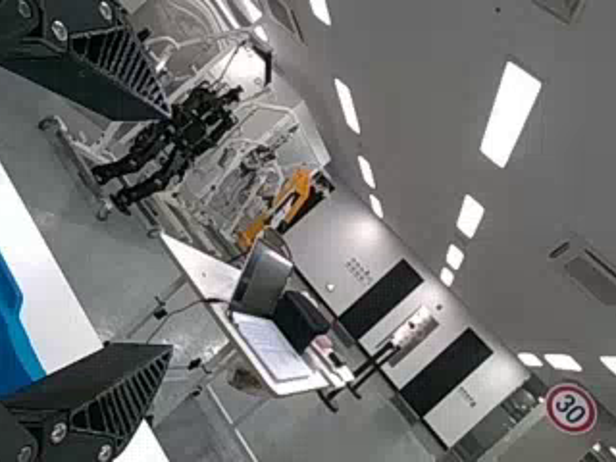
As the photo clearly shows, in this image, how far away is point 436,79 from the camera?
11.862ft

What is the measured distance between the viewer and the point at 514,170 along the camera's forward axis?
360.6cm

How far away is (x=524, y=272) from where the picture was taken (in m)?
5.08

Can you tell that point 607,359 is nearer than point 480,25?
No

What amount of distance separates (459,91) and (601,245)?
1.73 m

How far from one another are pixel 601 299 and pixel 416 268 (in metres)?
5.14

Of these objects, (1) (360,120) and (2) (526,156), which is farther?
(1) (360,120)

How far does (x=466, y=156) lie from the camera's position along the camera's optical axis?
416.2 cm

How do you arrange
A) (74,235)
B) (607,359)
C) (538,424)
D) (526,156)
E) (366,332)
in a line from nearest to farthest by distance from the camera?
1. (74,235)
2. (526,156)
3. (607,359)
4. (538,424)
5. (366,332)

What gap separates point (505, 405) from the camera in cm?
842.6

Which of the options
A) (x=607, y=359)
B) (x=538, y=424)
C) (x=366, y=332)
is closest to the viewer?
(x=607, y=359)

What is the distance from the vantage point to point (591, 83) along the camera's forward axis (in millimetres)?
2279

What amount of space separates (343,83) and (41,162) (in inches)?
144.81

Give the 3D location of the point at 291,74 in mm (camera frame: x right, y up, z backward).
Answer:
(-268, 2629, -6985)

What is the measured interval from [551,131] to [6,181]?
3168 mm

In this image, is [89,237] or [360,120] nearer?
[89,237]

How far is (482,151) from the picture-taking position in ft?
12.58

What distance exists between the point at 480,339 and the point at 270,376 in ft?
28.70

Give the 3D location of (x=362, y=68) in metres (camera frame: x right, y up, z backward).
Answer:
(0.618, 1.828, -4.654)

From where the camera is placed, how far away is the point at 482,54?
2.87 metres

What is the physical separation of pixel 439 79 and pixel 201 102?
2.01 metres

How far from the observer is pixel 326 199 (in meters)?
9.03

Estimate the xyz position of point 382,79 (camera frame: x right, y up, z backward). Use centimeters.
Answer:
(80.3, 163.4, -447.4)
